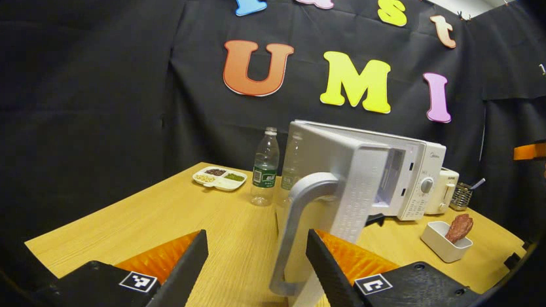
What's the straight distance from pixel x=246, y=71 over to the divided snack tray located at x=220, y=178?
~53.2 cm

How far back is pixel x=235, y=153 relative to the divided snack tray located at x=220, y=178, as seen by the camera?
~25.0 cm

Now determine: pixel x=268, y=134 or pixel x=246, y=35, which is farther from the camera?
Pixel x=246, y=35

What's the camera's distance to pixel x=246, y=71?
~83.3 cm

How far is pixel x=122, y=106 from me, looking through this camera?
~60.1 cm

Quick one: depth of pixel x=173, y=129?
~84.0 cm

